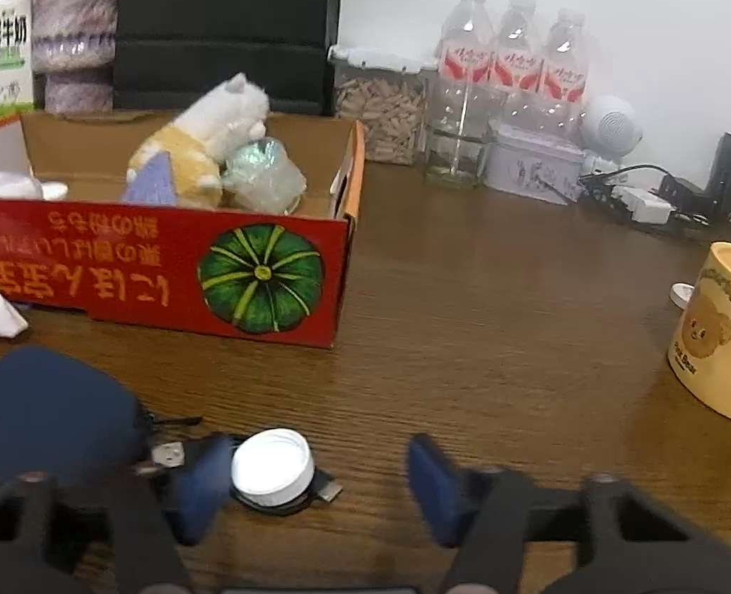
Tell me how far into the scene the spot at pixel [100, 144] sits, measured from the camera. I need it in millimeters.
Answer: 424 mm
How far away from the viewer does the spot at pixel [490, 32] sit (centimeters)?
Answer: 56.6 cm
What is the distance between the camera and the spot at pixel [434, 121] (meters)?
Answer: 0.544 m
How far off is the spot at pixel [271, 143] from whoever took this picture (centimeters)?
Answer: 37.3 cm
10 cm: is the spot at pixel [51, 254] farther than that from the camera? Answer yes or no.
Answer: Yes
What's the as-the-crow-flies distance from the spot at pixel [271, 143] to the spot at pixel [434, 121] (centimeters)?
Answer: 23.6 cm
